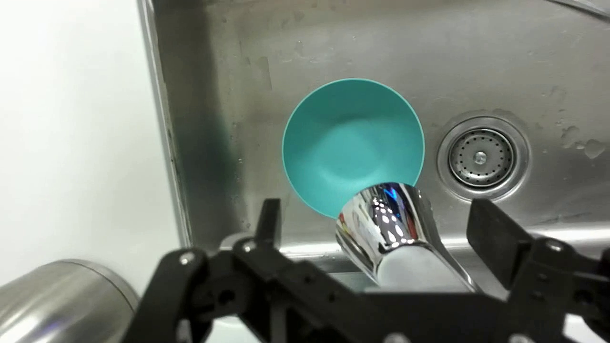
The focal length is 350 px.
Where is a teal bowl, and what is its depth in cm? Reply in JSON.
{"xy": [352, 143], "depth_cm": 47.5}
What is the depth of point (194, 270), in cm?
10.1
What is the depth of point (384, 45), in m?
0.456
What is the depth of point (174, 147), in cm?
38.7
